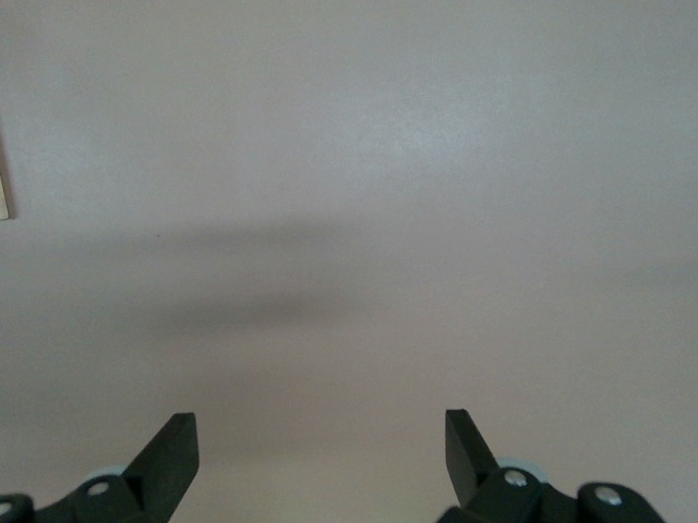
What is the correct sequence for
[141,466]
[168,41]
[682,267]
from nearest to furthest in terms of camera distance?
[141,466] < [168,41] < [682,267]

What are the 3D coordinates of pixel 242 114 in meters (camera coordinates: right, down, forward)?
(-0.134, -0.182, 0.516)

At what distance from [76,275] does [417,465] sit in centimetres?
54.9

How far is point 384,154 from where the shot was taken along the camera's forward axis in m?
0.527

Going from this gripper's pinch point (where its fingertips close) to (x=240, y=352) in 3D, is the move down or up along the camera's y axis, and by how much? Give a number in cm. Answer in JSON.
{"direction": "down", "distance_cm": 6.4}

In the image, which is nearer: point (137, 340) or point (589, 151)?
point (589, 151)

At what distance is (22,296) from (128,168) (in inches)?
9.25

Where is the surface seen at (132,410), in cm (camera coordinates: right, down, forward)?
(-31.6, 21.2, 60.3)

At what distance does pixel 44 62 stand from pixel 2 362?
40.7cm

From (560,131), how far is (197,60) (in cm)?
45.1

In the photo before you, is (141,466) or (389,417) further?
(389,417)

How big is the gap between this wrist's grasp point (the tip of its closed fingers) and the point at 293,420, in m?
0.480

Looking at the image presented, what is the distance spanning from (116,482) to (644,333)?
2.189 ft

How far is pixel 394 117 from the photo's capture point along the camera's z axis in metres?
0.517

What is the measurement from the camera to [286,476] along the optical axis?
62.6 centimetres

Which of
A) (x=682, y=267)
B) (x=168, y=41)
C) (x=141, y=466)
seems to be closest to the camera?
(x=141, y=466)

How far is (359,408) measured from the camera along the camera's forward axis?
1.981 feet

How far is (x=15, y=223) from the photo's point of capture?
1.783ft

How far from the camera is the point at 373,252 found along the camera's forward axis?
0.555 metres

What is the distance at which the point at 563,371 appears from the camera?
592mm

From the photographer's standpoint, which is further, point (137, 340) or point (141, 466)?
point (137, 340)

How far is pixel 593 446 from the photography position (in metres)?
0.619

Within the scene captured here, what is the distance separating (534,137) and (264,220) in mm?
356

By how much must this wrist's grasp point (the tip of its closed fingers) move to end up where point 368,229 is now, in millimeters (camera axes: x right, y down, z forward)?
(32, -104, 384)

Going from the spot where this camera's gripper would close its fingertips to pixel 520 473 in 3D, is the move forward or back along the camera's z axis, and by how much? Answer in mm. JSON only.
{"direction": "back", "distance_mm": 58}

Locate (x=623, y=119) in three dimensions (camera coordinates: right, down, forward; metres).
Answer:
(0.337, -0.179, 0.518)

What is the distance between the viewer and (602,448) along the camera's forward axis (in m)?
0.619
